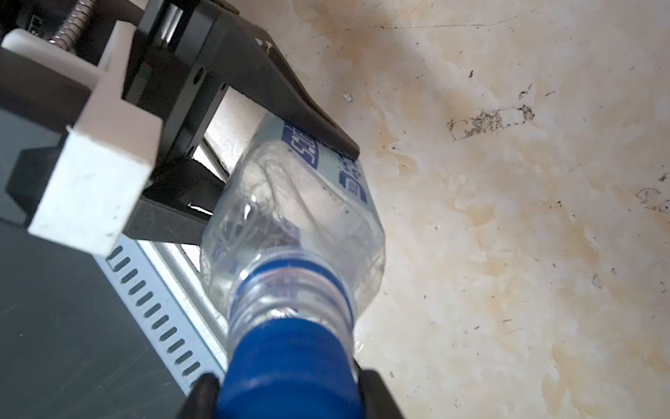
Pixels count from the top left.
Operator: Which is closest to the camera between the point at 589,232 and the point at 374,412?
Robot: point at 374,412
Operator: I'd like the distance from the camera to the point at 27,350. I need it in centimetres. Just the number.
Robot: 36.0
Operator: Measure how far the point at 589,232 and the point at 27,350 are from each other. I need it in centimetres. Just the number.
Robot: 46.0
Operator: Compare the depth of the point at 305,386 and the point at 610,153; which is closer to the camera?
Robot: point at 305,386
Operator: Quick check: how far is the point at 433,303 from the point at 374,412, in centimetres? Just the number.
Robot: 26.4
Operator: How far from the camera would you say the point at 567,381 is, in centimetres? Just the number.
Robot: 34.6
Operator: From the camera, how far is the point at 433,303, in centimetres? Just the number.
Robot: 33.9
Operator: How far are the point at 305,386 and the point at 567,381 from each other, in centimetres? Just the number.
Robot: 32.9
